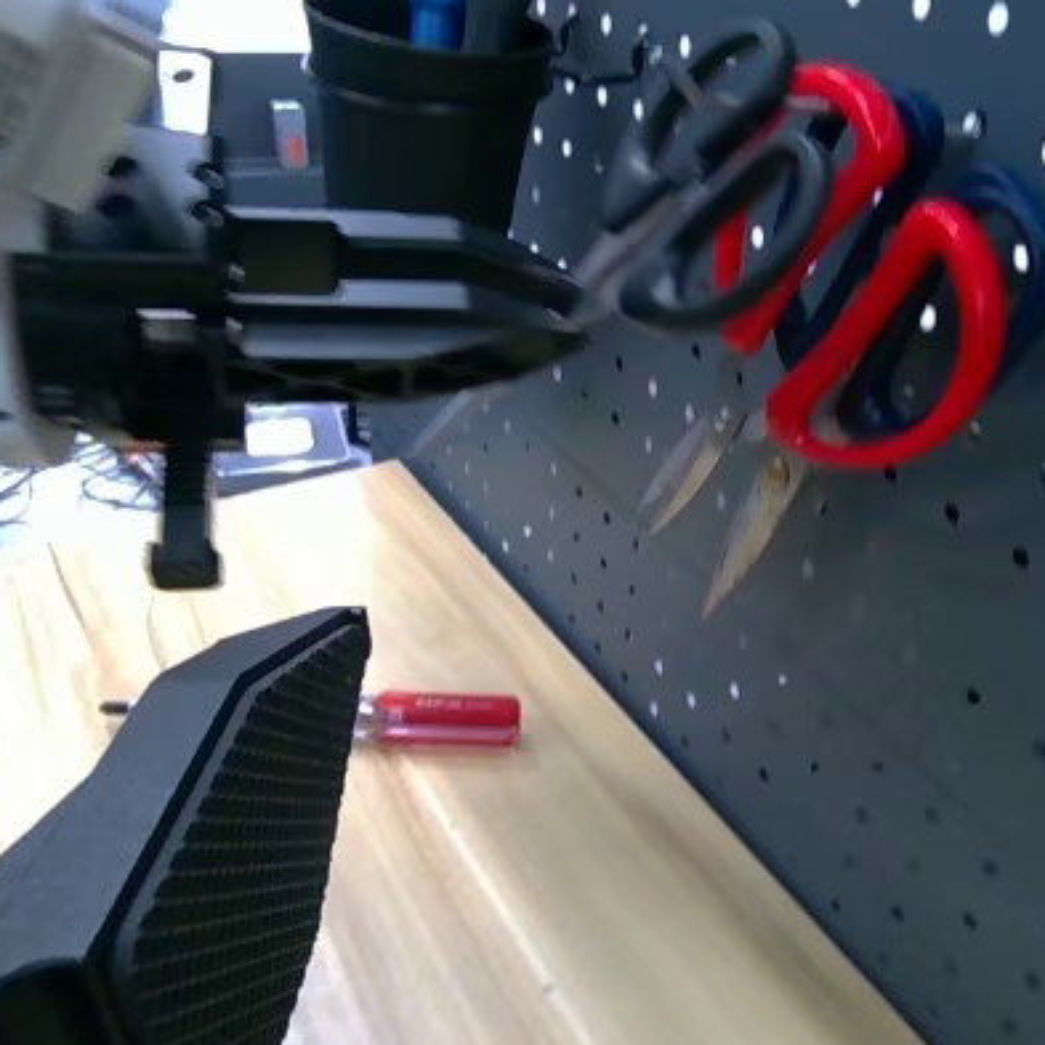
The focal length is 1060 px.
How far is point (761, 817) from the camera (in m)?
0.398
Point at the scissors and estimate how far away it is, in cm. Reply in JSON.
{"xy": [860, 105], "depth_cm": 22.4}
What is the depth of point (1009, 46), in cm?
22.3
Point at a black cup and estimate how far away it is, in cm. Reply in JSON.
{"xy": [424, 128], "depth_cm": 33.0}
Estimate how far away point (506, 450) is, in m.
0.522
